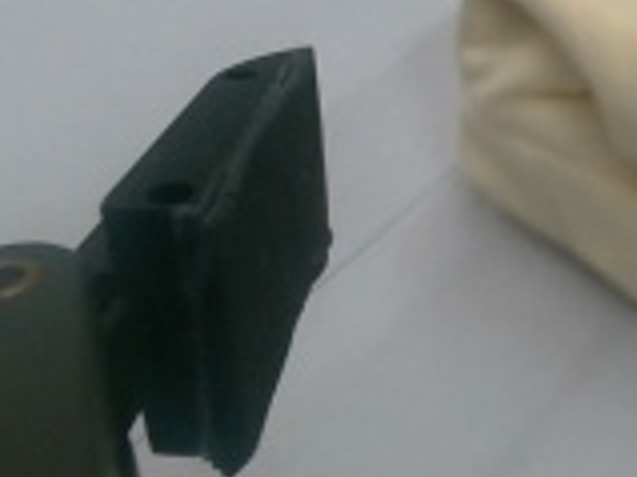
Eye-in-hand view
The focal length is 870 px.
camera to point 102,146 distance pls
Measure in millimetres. 232 mm
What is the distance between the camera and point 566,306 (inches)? 7.7 in
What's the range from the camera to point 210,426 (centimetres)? 8.7 cm
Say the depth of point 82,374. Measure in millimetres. 71 mm
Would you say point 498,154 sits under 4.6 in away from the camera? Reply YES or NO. NO
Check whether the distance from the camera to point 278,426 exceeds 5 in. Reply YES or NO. YES
